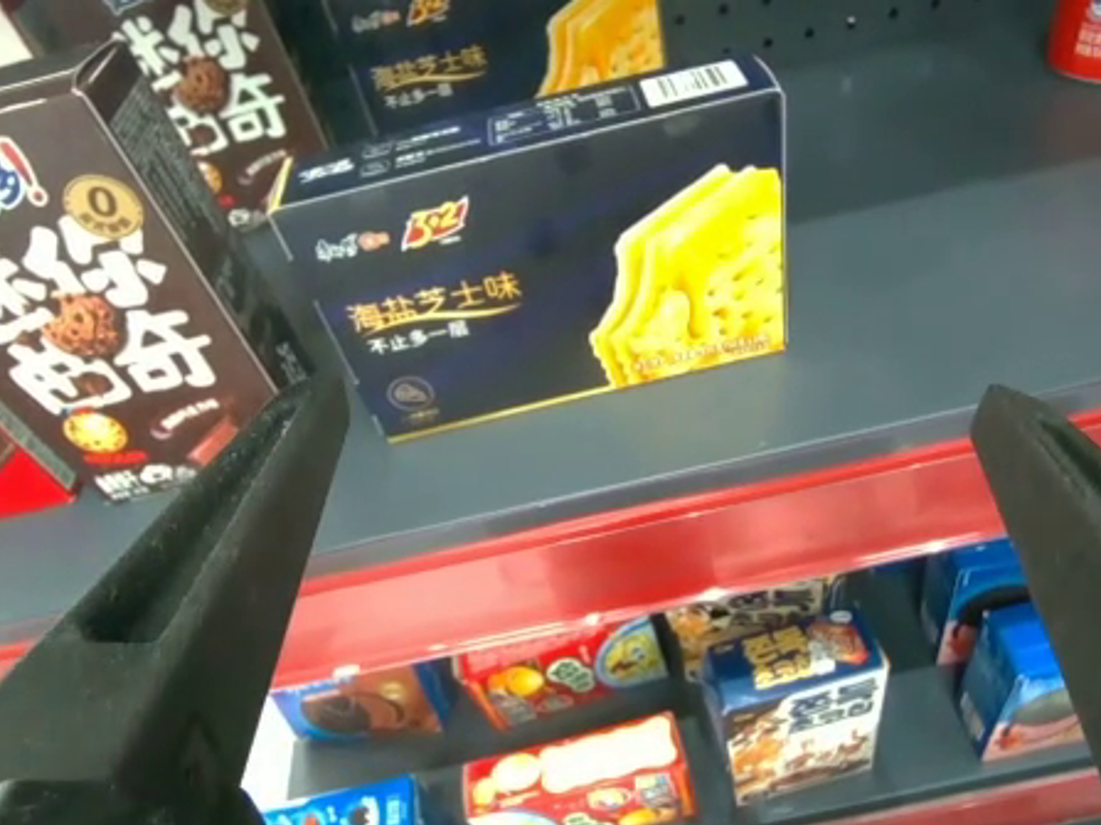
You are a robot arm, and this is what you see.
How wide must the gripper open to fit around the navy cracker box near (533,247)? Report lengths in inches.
Approximately 4.2 inches.
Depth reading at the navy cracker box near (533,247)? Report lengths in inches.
Maybe 10.5 inches.
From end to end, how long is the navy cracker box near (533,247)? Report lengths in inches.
About 6.4 inches, I think.
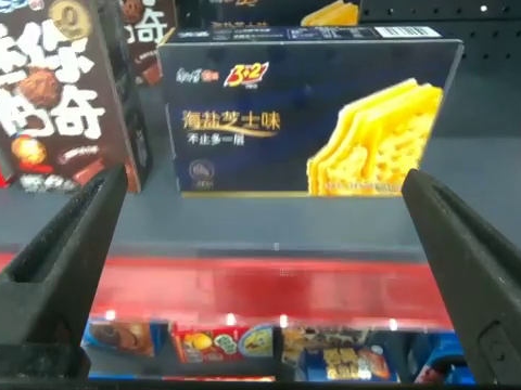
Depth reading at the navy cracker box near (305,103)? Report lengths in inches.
Maybe 8.2 inches.
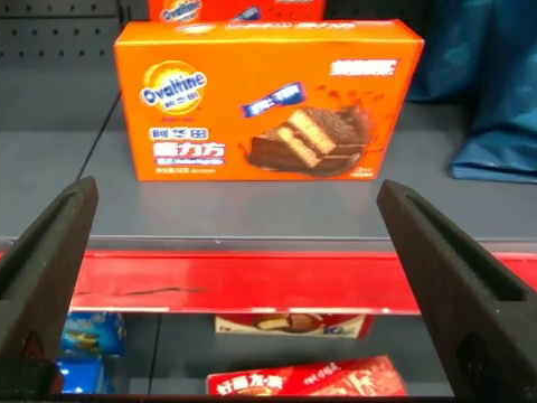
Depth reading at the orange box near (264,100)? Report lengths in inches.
Maybe 9.5 inches.
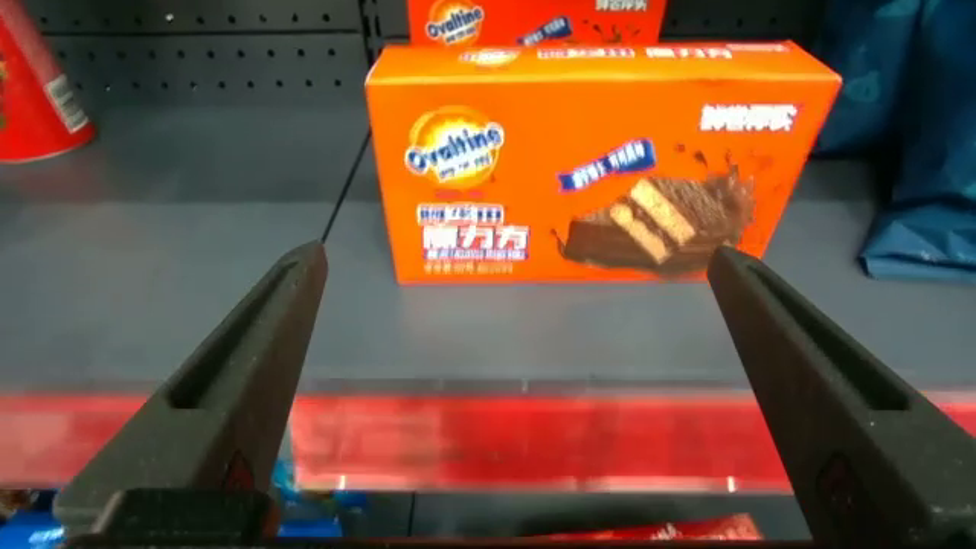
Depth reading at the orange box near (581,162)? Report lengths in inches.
Maybe 8.5 inches.
